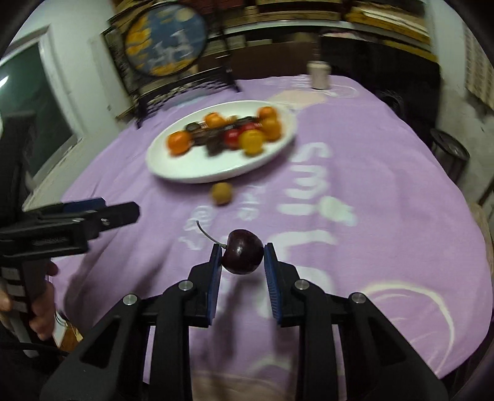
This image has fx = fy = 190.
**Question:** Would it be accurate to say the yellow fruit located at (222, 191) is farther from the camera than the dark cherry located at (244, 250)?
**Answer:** Yes.

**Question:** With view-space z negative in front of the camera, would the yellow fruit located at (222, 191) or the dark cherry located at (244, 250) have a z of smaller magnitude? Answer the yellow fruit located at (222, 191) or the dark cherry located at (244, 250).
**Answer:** The dark cherry.

